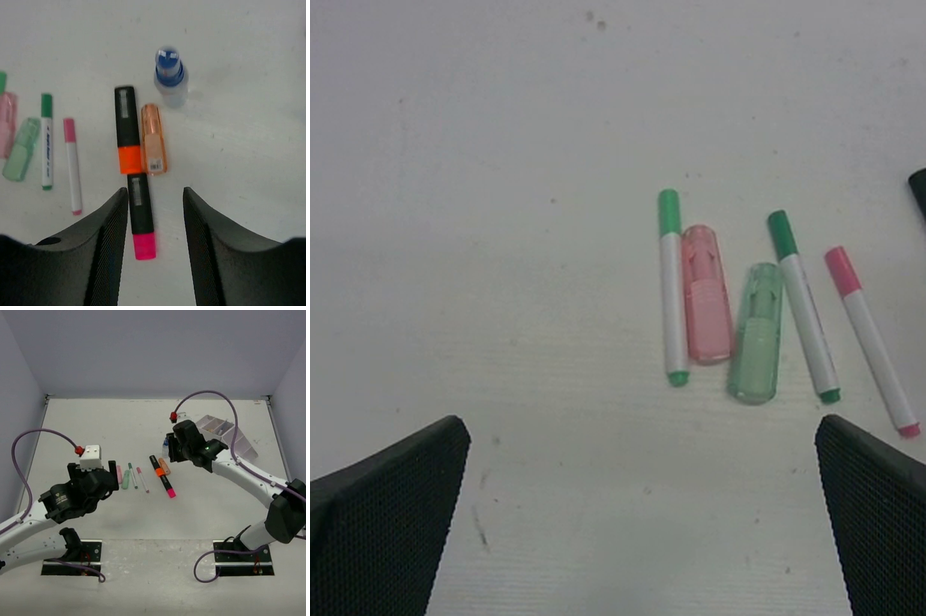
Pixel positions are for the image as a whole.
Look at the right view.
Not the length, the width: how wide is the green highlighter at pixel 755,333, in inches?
1.0 in
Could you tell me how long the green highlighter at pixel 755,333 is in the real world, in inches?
3.4 in
